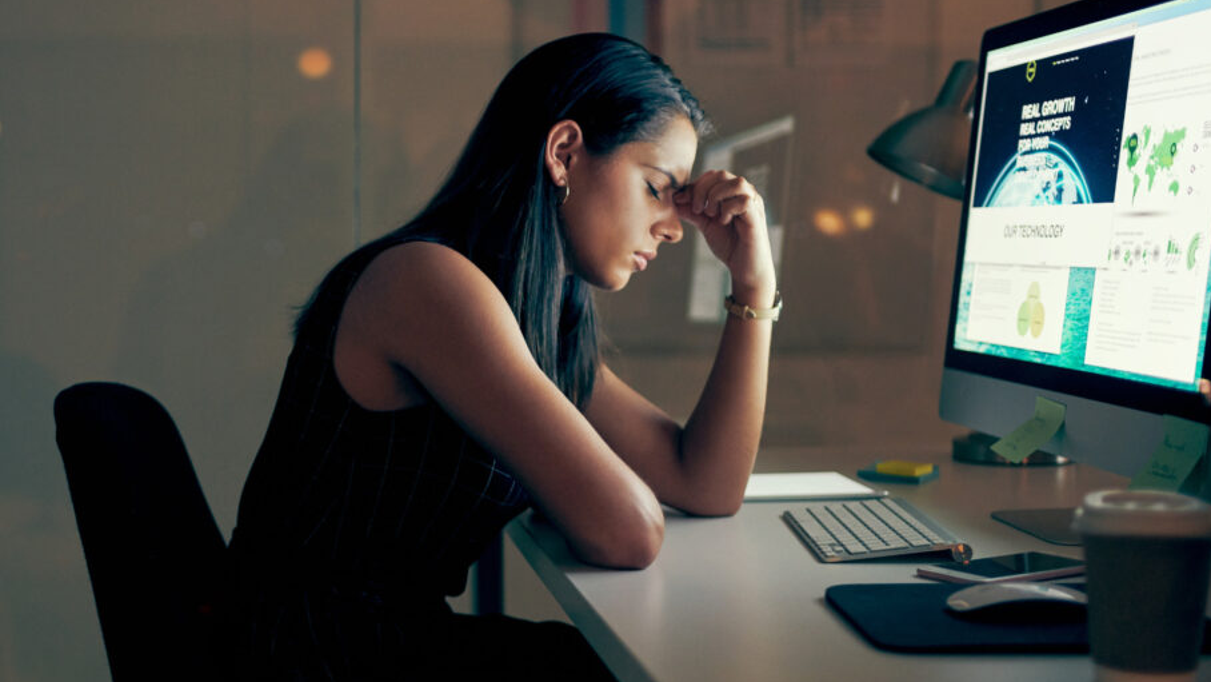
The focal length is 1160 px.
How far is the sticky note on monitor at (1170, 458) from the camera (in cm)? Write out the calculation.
Edges: (1192, 421), (1155, 490)
True span ~ 6.8 cm
Apparent span = sqrt((1192 - 1155)**2 + (490 - 421)**2) = 78 px
Distance from the camera = focal length * true span / apparent span = 1160 * 6.8 / 78 = 101.1 cm
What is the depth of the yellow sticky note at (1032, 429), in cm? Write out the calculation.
Edges: (1059, 402), (1005, 461)
True span ~ 8.2 cm
Apparent span = sqrt((1059 - 1005)**2 + (461 - 402)**2) = 80 px
Distance from the camera = focal length * true span / apparent span = 1160 * 8.2 / 80 = 118.9 cm
